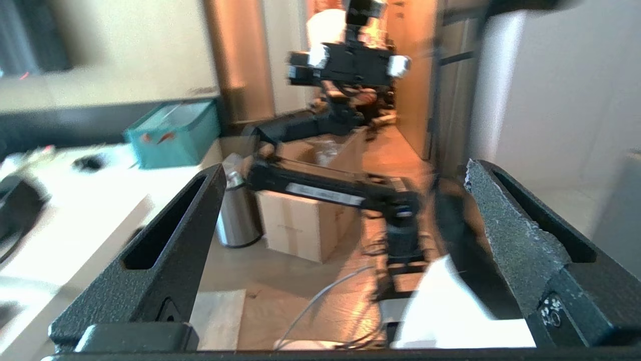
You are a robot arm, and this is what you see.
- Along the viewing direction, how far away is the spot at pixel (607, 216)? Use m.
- 0.51 metres.
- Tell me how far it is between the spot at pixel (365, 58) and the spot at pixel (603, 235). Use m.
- 0.48 metres.
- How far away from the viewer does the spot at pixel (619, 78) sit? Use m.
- 1.63 metres.
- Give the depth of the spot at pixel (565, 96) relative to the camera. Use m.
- 1.65 metres.
